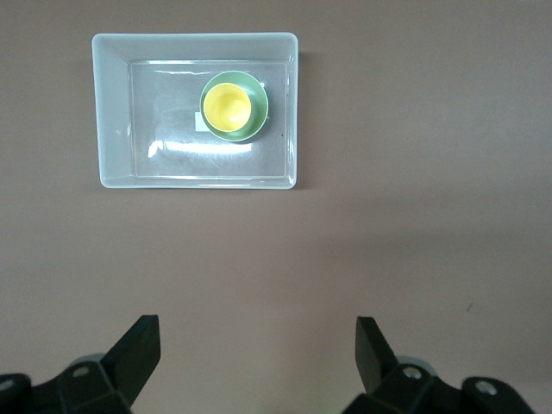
**Question:** what's the real distance the spot at 523,306 to the spot at 498,263
Roughly is fine.
**Answer:** 11 cm

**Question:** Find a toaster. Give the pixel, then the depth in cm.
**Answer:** Can't see any toaster

**Question:** Give the depth of the box seen at 165,96 relative to the camera. Roughly is fine.
**Answer:** 62 cm

**Question:** Where along the depth axis is the bowl seen at 257,121, counting from the camera? Roughly is fine.
**Answer:** 58 cm

**Question:** How far from the camera would you say the cup seen at 228,105 is? Roughly is fine.
**Answer:** 56 cm

